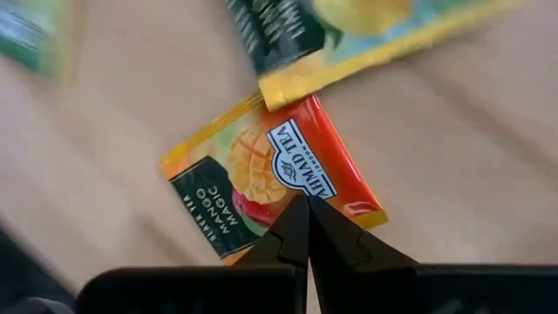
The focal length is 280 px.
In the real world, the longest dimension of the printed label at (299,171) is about 2.8 centimeters.
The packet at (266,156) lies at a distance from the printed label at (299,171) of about 1.3 centimeters.
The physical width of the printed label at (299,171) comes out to 1.7 centimeters.
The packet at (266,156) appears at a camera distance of 10.3 centimeters.
